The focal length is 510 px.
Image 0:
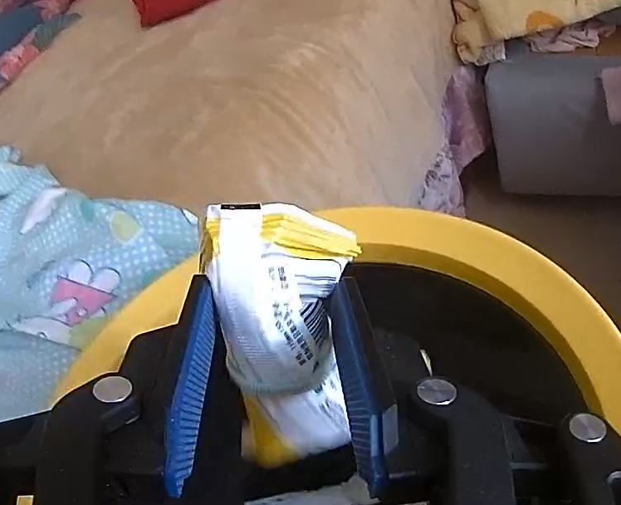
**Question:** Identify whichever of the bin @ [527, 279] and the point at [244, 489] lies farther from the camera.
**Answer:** The point at [244, 489]

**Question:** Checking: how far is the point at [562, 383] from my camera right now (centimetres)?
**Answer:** ~18.6 cm

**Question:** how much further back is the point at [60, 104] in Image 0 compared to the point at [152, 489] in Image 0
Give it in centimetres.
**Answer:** ~58.3 cm

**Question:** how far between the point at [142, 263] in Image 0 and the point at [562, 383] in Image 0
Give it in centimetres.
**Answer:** ~25.8 cm

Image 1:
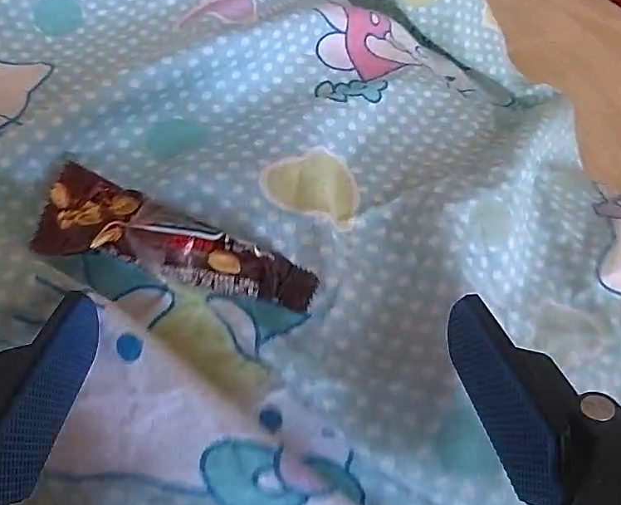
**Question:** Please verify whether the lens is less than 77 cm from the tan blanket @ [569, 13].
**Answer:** Yes

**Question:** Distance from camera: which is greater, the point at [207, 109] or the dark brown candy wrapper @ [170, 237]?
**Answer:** The point at [207, 109]

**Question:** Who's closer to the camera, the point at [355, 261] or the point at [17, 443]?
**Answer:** The point at [17, 443]

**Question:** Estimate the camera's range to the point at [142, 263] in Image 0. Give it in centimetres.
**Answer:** ~32.4 cm

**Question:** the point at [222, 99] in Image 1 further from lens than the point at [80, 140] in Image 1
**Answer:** Yes

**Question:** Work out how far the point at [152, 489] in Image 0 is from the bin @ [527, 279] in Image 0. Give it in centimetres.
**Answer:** ~16.8 cm

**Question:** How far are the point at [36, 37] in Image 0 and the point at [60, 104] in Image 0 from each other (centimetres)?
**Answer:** ~46.6 cm

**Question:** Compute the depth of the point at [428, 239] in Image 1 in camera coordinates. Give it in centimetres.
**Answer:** ~15.6 cm

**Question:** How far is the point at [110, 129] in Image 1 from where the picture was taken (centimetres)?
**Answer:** ~15.5 cm

